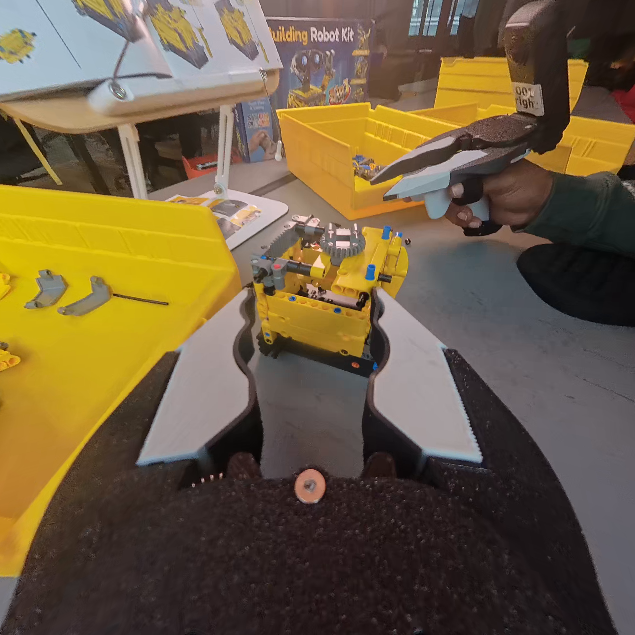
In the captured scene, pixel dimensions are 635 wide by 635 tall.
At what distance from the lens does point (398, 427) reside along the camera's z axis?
67mm

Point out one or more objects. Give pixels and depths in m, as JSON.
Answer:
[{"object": "yellow brick model", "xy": [319, 319], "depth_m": 0.173}, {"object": "yellow bin", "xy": [103, 240], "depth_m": 0.247}]

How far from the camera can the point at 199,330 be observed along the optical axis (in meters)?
0.101

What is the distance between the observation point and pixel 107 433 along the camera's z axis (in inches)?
2.57

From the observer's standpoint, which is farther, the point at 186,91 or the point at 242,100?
the point at 242,100

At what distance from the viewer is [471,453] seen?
6.2 cm

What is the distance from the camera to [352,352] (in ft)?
0.618

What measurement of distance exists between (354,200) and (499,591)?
0.391 meters

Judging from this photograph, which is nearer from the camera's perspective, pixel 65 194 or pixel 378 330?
pixel 378 330

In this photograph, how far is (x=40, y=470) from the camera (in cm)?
16.9

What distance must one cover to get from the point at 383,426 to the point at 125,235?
0.272 meters

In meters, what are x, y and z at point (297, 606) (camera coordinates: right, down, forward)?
(-0.003, 0.042, 0.038)

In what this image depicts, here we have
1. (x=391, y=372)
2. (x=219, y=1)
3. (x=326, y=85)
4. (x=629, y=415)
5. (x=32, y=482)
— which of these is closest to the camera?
(x=391, y=372)

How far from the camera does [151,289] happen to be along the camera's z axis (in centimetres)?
27.3

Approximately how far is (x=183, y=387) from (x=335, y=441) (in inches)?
5.34

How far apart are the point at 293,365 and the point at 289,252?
9.5 cm

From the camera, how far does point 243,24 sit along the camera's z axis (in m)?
0.315

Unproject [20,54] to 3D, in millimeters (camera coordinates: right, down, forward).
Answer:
(-195, -173, 175)
